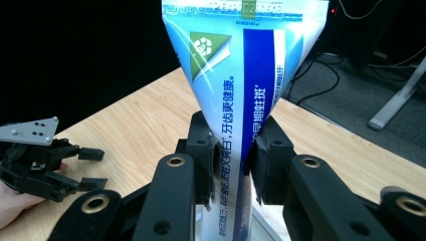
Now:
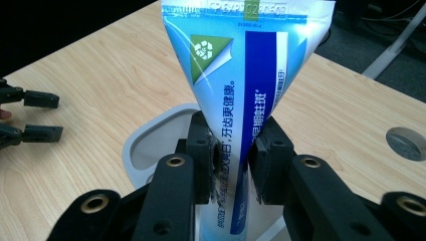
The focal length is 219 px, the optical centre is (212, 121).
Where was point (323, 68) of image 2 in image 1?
[323, 129]
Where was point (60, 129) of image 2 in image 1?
[106, 180]
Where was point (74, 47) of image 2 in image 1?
[115, 107]
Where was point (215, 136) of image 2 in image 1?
moved
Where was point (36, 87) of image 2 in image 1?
[85, 142]
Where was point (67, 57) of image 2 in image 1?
[109, 116]
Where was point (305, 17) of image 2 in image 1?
moved
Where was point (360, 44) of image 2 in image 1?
[368, 89]
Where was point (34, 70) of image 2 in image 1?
[83, 127]
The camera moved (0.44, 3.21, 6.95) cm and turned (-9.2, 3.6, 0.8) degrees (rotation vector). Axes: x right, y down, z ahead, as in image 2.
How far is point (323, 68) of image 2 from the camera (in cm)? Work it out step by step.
Match in image 1: (323, 129)
Lens distortion: small
Corrected for the turn = (323, 129) rotated by (9.2, -3.6, -0.8) degrees = (307, 93)
Shift in y = 93 - 68 = 25 px
Pixels from centre = 93 - 121 = -28 px
Depth = (focal length · move down - pixels from centre · move ahead) / shift = (219 · 3.21 - (-28) · 6.95) / 25 = (702.99 - (-194.6)) / 25 = 897.59 / 25 = 35.9 cm
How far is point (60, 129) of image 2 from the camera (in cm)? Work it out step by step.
Match in image 1: (106, 180)
Lens distortion: small
Corrected for the turn = (106, 180) rotated by (9.2, -3.6, -0.8) degrees = (93, 146)
Shift in x = 93 - 60 = 33 px
Pixels from centre = 93 - 212 = -119 px
Depth = (focal length · move right - pixels from centre · move ahead) / shift = (219 · 0.44 - (-119) · 6.95) / 33 = (96.36 - (-827.05)) / 33 = 923.41 / 33 = 28.0 cm
